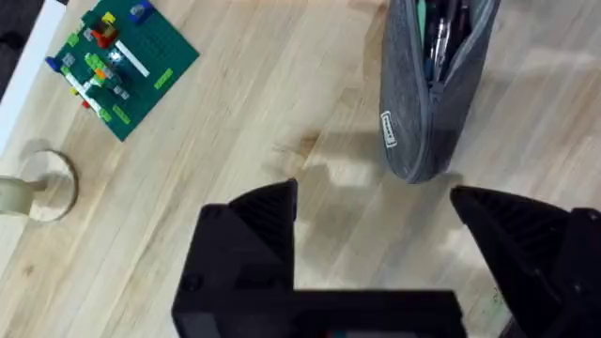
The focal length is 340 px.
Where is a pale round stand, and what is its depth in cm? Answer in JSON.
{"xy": [38, 195], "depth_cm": 49.1}
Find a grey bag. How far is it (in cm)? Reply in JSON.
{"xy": [423, 111], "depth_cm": 30.8}
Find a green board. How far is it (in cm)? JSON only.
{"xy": [160, 48], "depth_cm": 45.5}
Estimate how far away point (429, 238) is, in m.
0.397
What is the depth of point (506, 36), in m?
0.380
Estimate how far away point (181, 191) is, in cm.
45.5
